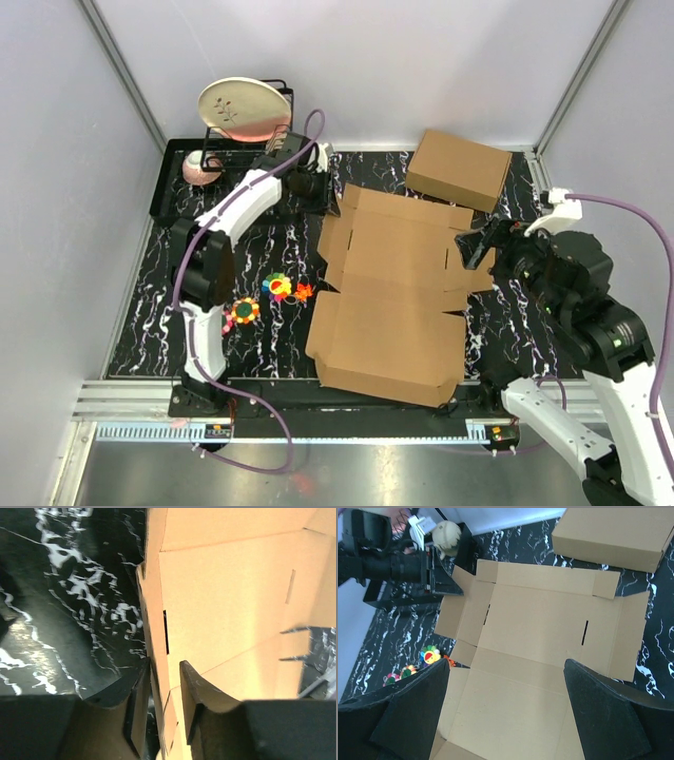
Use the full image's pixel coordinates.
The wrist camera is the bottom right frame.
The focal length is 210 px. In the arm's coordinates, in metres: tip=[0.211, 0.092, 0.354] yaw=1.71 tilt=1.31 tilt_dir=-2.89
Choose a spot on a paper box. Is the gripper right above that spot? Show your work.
Paper box: pixel (548, 629)
Spot straight below the gripper: (569, 704)
Error right in the image ≈ -0.028 m
Error up in the image ≈ 0.177 m
Image right, in the arm's axes = (cos(yaw), sin(yaw)) = (cos(1.71), sin(1.71)) = (-0.139, 0.990)
Image up, in the arm's axes = (-sin(yaw), cos(yaw)) = (-0.990, -0.139)
Move = error right × image right + error up × image up = -0.028 × (-0.139, 0.990) + 0.177 × (-0.990, -0.139) = (-0.171, -0.052) m
Goal = tip + move = (0.211, 0.092) + (-0.171, -0.052) = (0.040, 0.040) m
Length of the move = √((-0.171)² + (-0.052)²) = 0.179 m
Lined up (within 0.02 m)? 0.179 ≥ 0.02, so no
